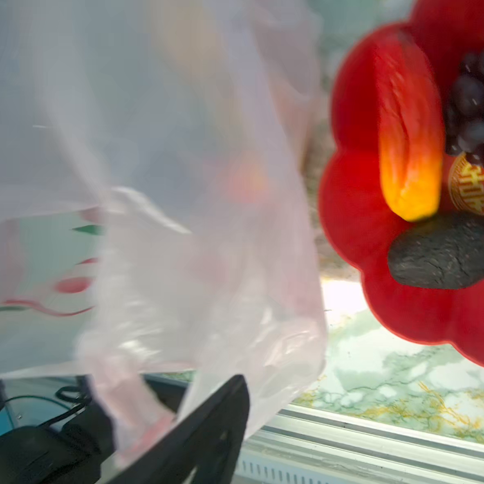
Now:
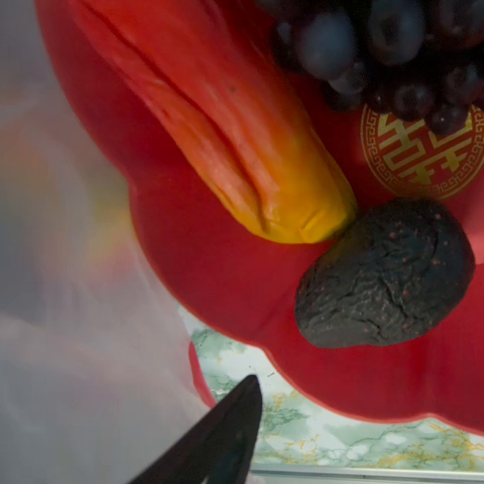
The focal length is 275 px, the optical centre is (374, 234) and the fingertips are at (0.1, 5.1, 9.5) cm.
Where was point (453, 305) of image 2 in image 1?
out of view
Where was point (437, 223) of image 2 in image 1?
out of view
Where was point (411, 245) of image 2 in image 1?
[478, 232]
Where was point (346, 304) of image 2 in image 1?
[430, 254]
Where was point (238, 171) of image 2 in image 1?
[402, 166]
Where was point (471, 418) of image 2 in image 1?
[473, 351]
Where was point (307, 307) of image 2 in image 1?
[404, 251]
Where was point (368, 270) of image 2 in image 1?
[451, 238]
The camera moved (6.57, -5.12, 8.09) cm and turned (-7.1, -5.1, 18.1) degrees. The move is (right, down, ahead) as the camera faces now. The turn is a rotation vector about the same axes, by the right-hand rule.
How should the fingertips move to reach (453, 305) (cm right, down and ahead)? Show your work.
In image 1: out of view, so can't triangulate
Depth by eye: about 10.4 cm
Right of the camera: about 3.0 cm
Down from the camera: about 2.5 cm
From the fingertips = (right, down, depth) - fingertips = (3.0, 2.5, 10.4) - (0.1, 5.1, 9.5) = (2.9, -2.6, 0.9) cm
Between the fingers? no
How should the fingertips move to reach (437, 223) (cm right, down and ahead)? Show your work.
In image 1: out of view, so can't triangulate
Depth by eye: about 10.1 cm
Right of the camera = (x - centre x) * depth / focal length = (437 - 374) * 10.1 / 275 = 2.3 cm
Down from the camera = (y - centre y) * depth / focal length = (223 - 234) * 10.1 / 275 = -0.4 cm
From the fingertips = (right, down, depth) - fingertips = (2.3, -0.4, 10.1) - (0.1, 5.1, 9.5) = (2.2, -5.5, 0.6) cm
Between the fingers? no
